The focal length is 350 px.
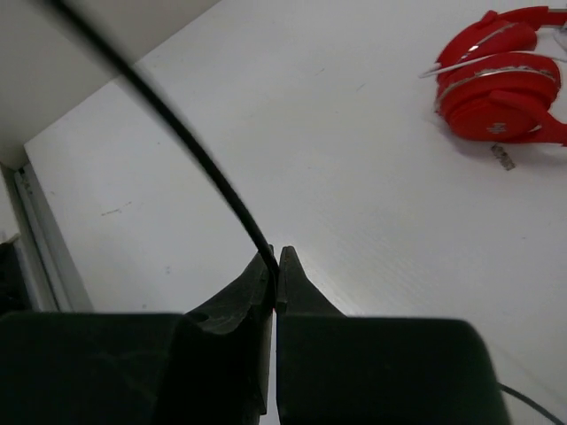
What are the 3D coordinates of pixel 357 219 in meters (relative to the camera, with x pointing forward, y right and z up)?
(0.323, 0.061, -0.008)

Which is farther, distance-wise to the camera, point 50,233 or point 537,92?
point 50,233

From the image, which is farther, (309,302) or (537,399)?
(537,399)

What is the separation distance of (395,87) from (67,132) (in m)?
0.482

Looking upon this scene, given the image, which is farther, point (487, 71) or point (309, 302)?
point (487, 71)

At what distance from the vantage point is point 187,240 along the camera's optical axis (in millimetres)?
363

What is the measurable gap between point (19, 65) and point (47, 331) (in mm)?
627

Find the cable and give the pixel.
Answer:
(197,150)

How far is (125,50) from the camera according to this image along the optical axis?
565 millimetres

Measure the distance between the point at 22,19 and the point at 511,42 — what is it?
0.591 m

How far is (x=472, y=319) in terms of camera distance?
0.837 feet

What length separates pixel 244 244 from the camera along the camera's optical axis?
0.341m

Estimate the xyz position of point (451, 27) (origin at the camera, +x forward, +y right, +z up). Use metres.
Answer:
(0.421, 0.196, 0.223)

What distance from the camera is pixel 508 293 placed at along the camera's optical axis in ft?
0.842

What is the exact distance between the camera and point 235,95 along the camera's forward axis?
1.526ft

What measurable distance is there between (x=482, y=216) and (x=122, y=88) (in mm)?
540

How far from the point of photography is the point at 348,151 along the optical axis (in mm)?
366

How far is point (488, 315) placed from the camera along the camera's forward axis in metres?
0.253
